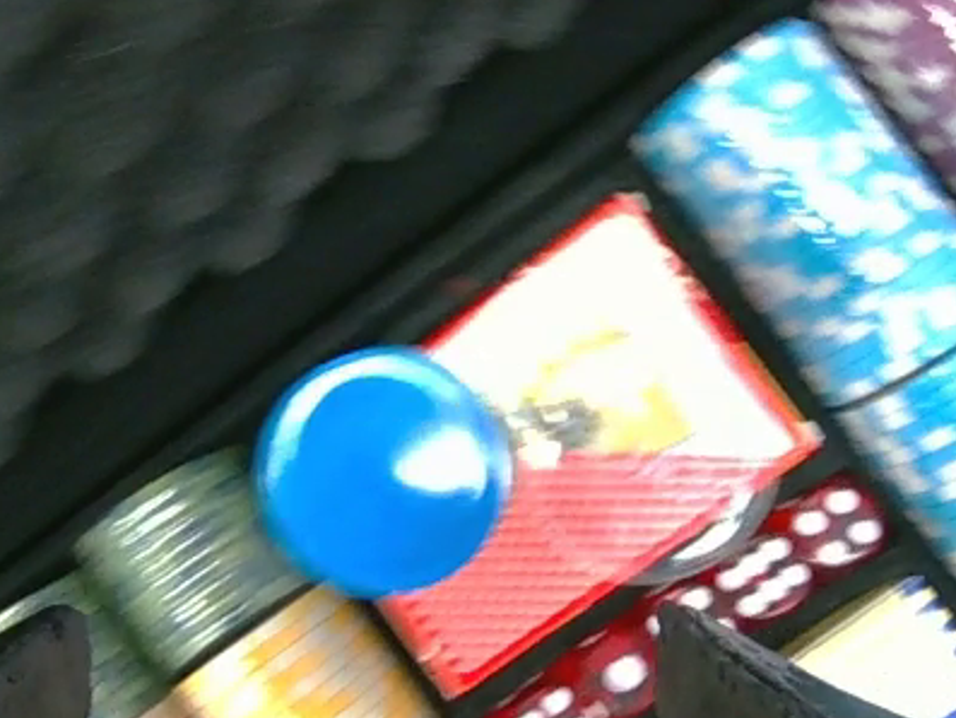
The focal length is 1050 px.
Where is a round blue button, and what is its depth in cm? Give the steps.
Location: (381, 471)
Edges: (288, 390), (471, 558)
Span in the image = sqrt((471 - 288)**2 + (558 - 390)**2) = 248 px
Real span ~ 5.0 cm
Depth = focal length * real span / span in the image = 1050 * 5.0 / 248 = 21.2 cm
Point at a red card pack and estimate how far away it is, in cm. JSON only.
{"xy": [620, 405], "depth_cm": 21.6}
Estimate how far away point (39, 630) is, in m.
0.130
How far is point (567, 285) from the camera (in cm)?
21.7
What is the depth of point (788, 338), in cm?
20.9
